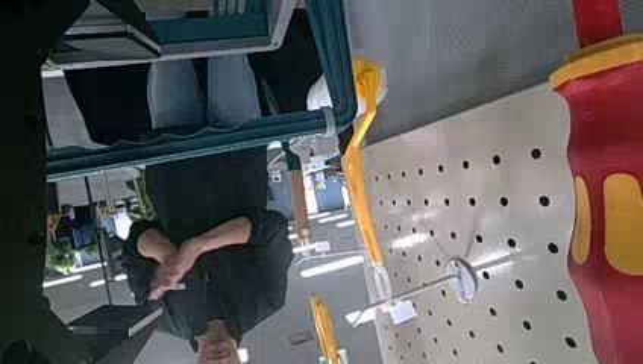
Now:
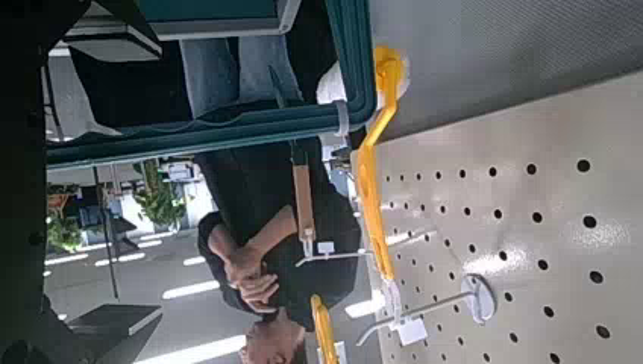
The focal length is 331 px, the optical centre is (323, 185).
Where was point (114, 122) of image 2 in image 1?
[109, 139]
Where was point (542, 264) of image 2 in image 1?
[511, 242]
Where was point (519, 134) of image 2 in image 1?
[484, 130]
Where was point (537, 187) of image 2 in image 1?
[502, 175]
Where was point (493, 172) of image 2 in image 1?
[466, 165]
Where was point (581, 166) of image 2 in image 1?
[534, 154]
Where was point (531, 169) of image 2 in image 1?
[496, 159]
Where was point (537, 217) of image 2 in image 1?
[504, 201]
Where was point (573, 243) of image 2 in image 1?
[533, 221]
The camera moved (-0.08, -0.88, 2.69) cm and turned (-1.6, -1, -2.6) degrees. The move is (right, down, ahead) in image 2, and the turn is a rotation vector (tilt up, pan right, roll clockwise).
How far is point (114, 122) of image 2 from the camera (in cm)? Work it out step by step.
Same point in image 1: (109, 139)
Lens distortion: small
With the camera's turn undone = (109, 139) rotated by (1.6, 1, 2.6) degrees = (119, 121)
Shift in x = 119 - 114 = 5 px, too small to triangulate
Estimated depth ≈ 126.6 cm
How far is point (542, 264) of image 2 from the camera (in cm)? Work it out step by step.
Same point in image 1: (511, 242)
Lens distortion: small
With the camera's turn undone = (511, 242) rotated by (1.6, 1, 2.6) degrees = (515, 242)
Shift in x = 515 - 542 = -27 px
Pixels from centre = 515 - 323 = 192 px
Depth = (focal length × move right - pixels from centre × move ahead) / shift = (331 × (-0.08) - 192 × 2.69) / (-27) = (-26.48 - 516.48) / (-27) = -542.96 / (-27) = 20.1 cm
